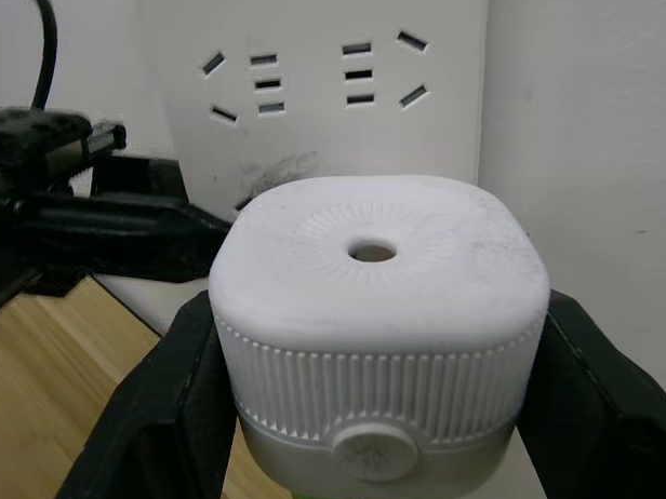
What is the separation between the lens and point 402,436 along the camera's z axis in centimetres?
6.3

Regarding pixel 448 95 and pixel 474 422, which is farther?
pixel 448 95

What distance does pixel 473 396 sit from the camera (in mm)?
63

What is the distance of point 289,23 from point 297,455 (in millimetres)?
88

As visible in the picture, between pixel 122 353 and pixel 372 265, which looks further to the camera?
pixel 122 353

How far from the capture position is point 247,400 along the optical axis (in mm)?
70

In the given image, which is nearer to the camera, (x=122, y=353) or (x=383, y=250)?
(x=383, y=250)

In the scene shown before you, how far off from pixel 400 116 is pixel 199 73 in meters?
0.050

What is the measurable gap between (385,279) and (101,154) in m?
0.146

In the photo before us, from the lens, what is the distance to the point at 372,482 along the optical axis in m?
0.070

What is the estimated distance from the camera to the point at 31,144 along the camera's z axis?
0.404ft

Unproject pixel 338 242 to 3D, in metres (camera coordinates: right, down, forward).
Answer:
(0.001, -0.001, 0.076)

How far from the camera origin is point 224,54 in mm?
99

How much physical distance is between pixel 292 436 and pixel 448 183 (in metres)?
0.061

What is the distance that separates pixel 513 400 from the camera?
0.068 metres

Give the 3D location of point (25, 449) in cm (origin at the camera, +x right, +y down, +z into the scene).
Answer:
(-24.6, 16.0, 33.4)

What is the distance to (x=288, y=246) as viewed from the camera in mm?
74

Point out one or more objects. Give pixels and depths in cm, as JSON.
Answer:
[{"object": "mosquito repellent heater", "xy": [378, 301], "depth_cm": 6.2}]
